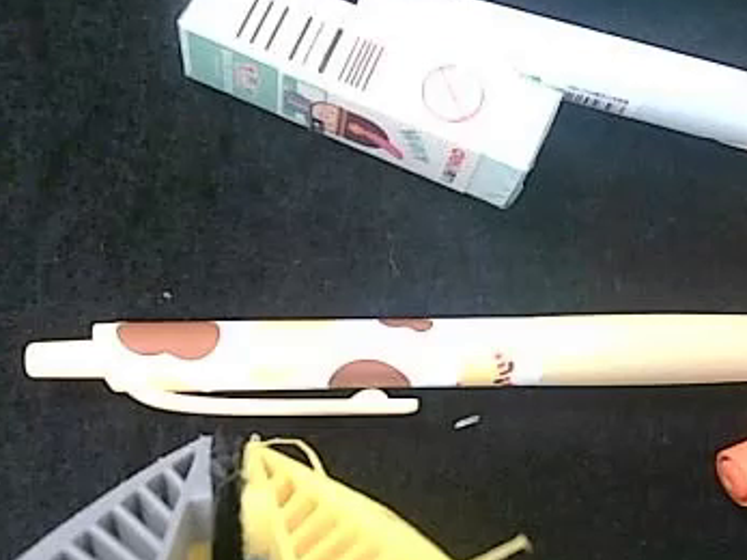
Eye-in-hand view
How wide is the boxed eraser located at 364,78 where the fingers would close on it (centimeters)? Approx. 2.1 centimeters
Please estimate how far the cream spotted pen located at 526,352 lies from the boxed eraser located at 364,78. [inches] Approx. 2.0 inches
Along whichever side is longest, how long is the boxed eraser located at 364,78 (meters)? Approx. 0.062 meters
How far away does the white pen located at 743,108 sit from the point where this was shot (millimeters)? Approx. 166 millimeters
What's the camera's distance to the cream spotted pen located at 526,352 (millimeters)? Approx. 155 millimeters
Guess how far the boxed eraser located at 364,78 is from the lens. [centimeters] Approx. 16.1 centimeters
